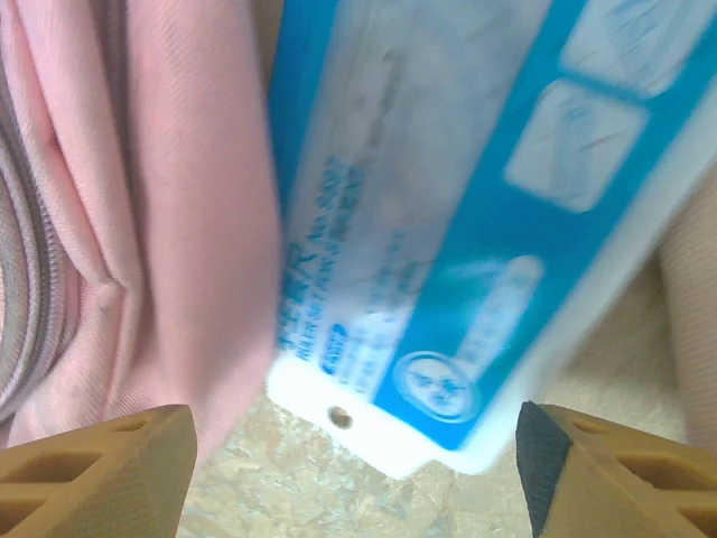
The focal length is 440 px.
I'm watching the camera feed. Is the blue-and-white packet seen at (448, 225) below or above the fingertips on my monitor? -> Above
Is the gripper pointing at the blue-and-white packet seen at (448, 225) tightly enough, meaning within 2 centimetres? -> No
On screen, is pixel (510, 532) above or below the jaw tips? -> Below
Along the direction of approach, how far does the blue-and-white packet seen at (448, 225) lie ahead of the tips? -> 2.5 centimetres
